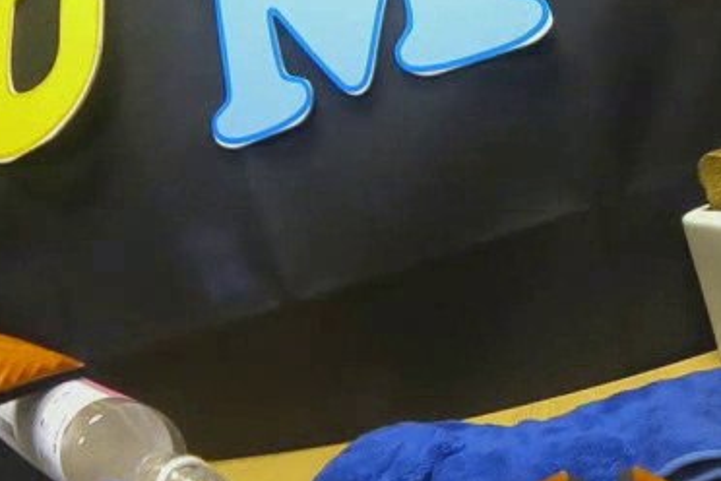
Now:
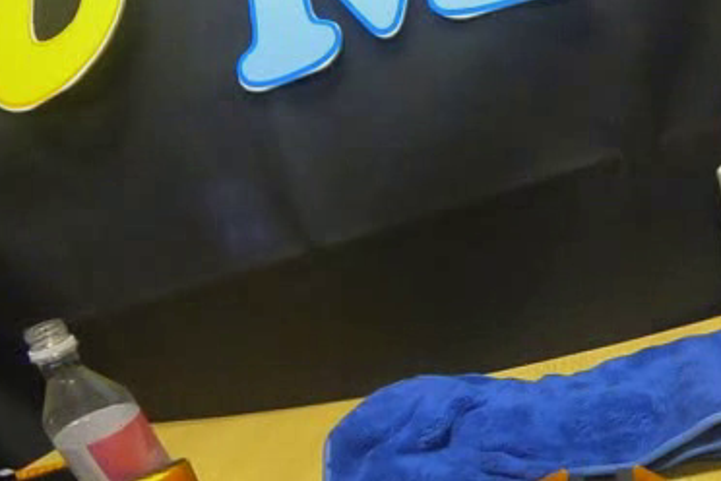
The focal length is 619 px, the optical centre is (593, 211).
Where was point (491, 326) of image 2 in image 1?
[465, 375]
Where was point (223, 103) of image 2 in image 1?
[199, 158]
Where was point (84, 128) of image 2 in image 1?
[63, 180]
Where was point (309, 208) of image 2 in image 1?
[286, 261]
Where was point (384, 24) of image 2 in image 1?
[354, 81]
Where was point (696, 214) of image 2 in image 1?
[663, 262]
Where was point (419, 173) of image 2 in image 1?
[392, 226]
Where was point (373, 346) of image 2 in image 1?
[352, 394]
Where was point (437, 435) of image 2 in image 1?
[417, 480]
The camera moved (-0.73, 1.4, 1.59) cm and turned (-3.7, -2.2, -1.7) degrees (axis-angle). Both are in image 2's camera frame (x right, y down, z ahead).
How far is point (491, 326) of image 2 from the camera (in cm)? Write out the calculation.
Same point in image 1: (465, 375)
Lens distortion: too large to triangulate
Estimated depth ≈ 58.2 cm
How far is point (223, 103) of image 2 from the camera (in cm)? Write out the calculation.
Same point in image 1: (199, 158)
Lens distortion: too large to triangulate
Estimated depth ≈ 54.1 cm
